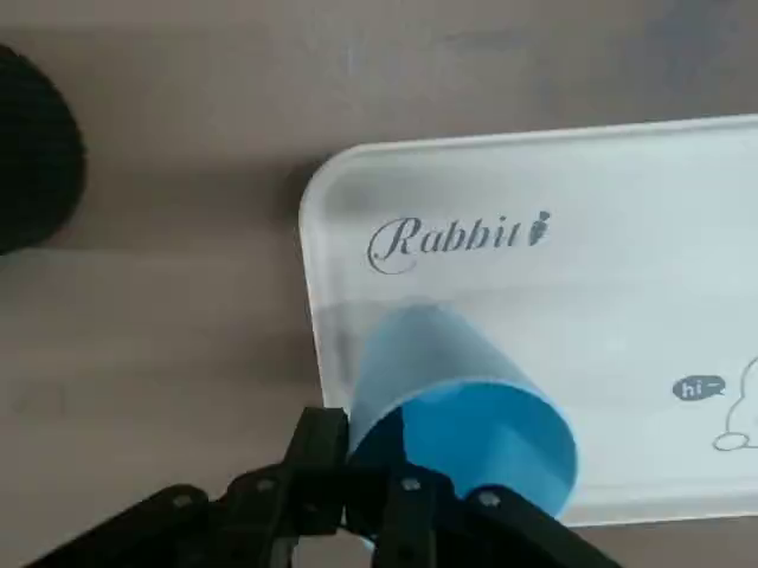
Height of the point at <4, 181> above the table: 4.6cm
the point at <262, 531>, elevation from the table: 15.3cm
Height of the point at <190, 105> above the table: 0.0cm
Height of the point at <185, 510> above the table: 14.4cm
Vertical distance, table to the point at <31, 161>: 3.1cm
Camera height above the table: 21.8cm
